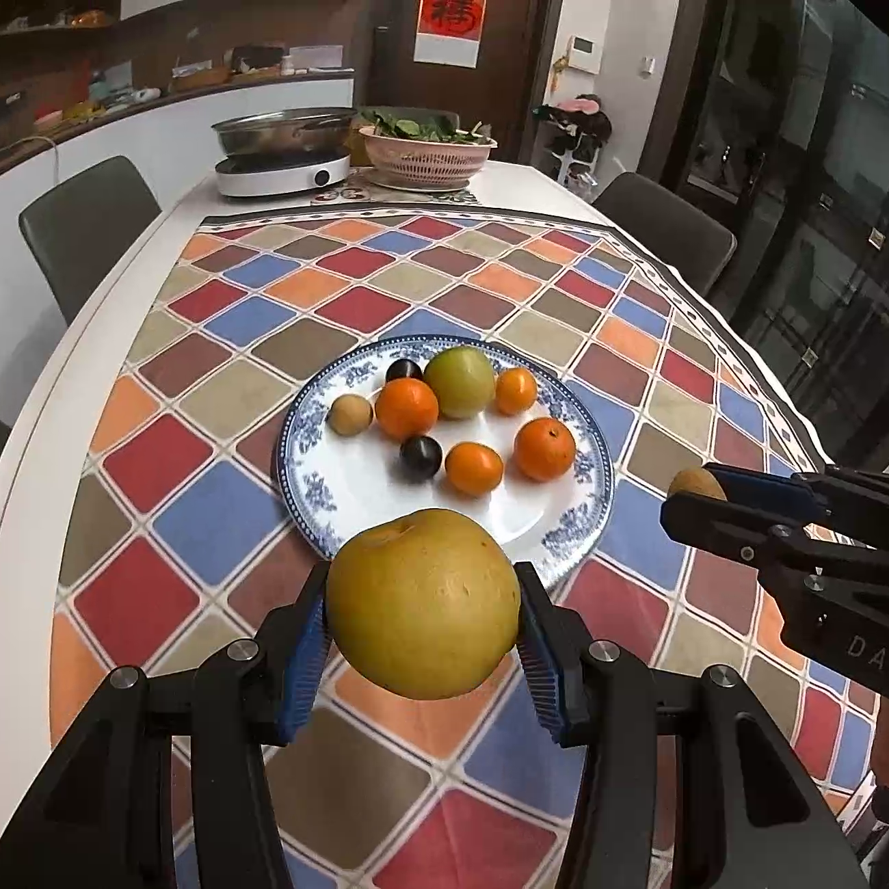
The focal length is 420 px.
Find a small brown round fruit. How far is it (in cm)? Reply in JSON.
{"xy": [349, 415], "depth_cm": 26.1}
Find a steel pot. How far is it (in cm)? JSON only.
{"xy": [296, 128], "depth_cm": 46.6}
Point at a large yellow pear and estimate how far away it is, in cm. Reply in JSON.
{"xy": [421, 593], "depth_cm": 8.5}
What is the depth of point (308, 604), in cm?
9.4
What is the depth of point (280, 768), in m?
0.152
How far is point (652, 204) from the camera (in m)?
0.642
